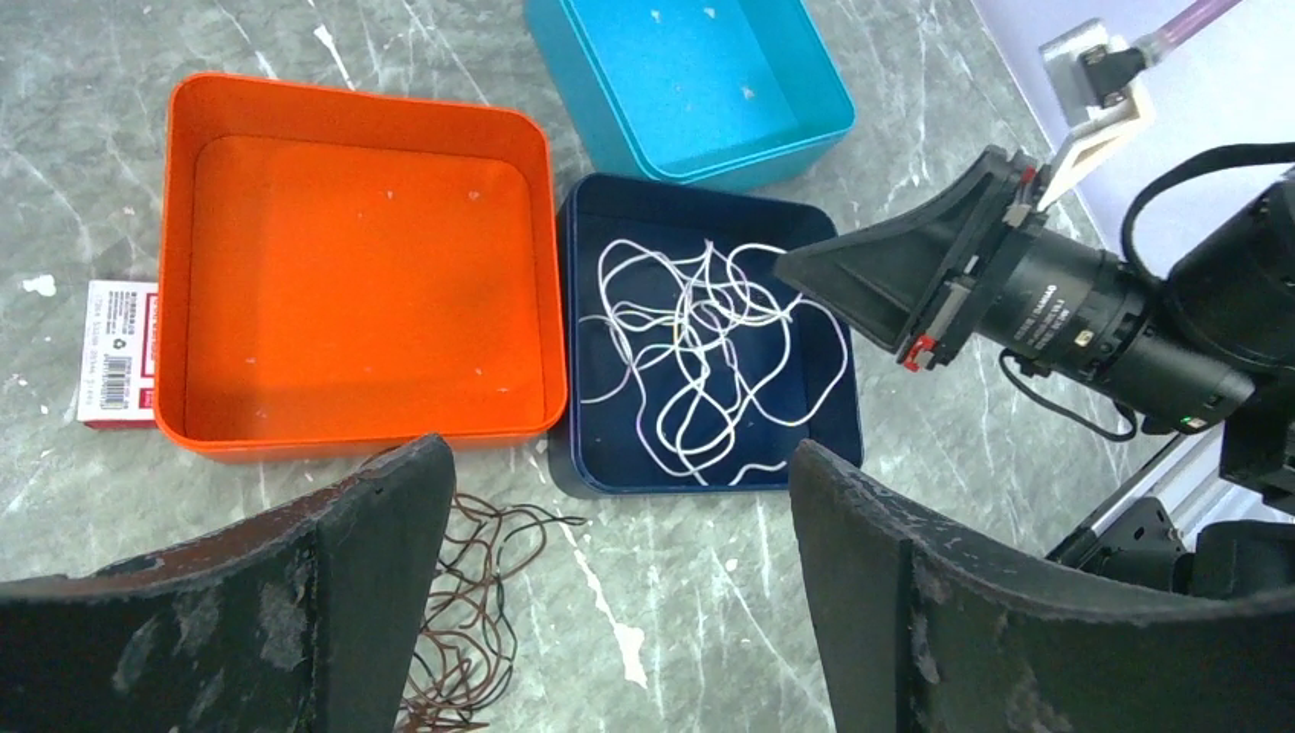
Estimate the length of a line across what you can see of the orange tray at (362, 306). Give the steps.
Actual span ≈ 18.9 cm
Edges: (361, 93), (361, 452)
Apparent span = 452 − 93 = 359 px
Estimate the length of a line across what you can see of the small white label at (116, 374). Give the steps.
Actual span ≈ 7.0 cm
Edges: (114, 425), (120, 282)
Apparent span = √((120 − 114)² + (425 − 282)²) = 143 px
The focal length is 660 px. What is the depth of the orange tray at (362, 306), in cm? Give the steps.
Depth = focal length × actual span ÷ apparent span = 660 × 18.9 ÷ 359 = 34.7 cm
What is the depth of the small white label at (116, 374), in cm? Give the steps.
Depth = focal length × actual span ÷ apparent span = 660 × 7.0 ÷ 143 = 32.3 cm
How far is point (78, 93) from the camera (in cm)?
34.4
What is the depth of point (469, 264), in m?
0.398
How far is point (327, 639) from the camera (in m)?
0.091
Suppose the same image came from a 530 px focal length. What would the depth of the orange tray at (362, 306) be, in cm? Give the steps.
Depth = focal length × actual span ÷ apparent span = 530 × 18.9 ÷ 359 = 27.9 cm
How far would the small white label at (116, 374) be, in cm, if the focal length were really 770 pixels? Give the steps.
Depth = focal length × actual span ÷ apparent span = 770 × 7.0 ÷ 143 = 37.7 cm
